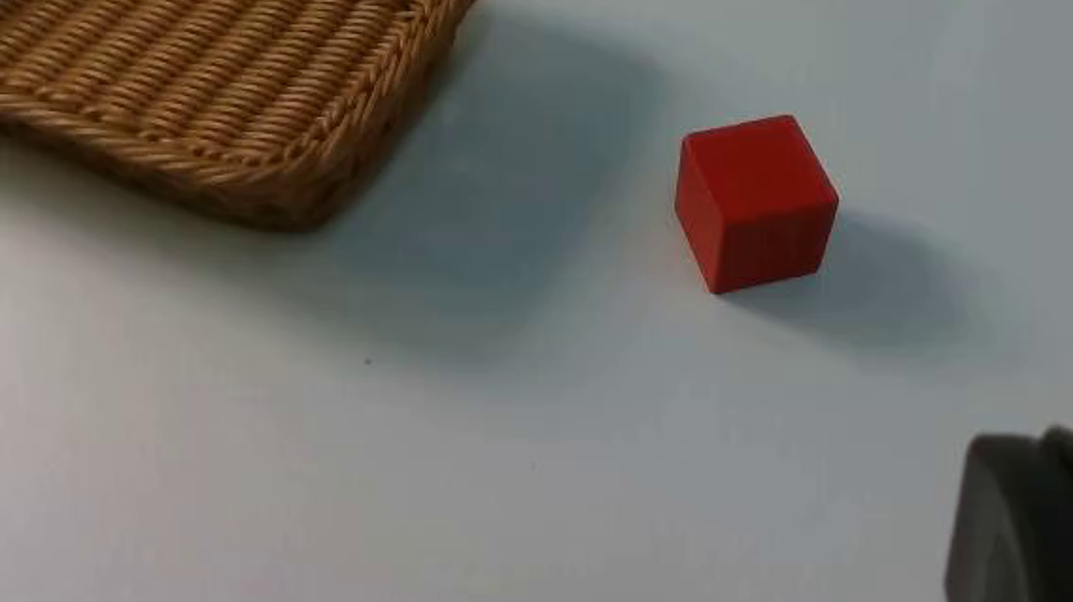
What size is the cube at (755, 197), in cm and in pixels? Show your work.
Actual size ≈ 6.9 cm
Edges: (739, 124), (774, 282)
Size in the image = √((774 − 739)² + (282 − 124)²) = 162 px
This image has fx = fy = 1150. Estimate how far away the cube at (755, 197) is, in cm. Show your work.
Depth = focal length × actual size / size in the image = 1150 × 6.9 / 162 = 49.0 cm
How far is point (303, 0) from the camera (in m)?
0.582
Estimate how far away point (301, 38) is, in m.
0.562
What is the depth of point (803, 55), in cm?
58.3
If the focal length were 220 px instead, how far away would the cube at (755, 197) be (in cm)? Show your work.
Depth = focal length × actual size / size in the image = 220 × 6.9 / 162 = 9.4 cm
